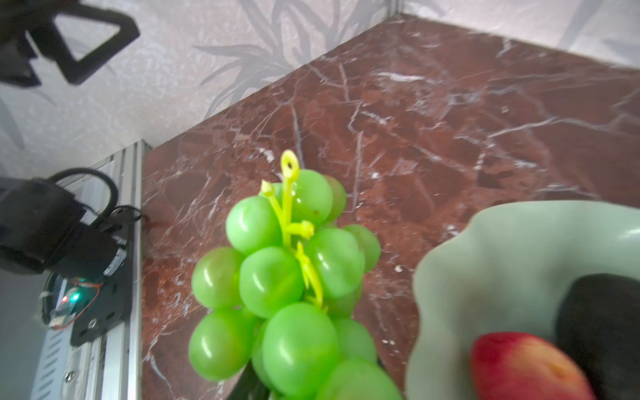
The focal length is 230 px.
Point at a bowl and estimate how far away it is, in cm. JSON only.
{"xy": [492, 282], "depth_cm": 19.0}
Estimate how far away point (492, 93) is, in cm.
33.9
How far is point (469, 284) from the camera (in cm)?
18.3
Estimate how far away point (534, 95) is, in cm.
31.6
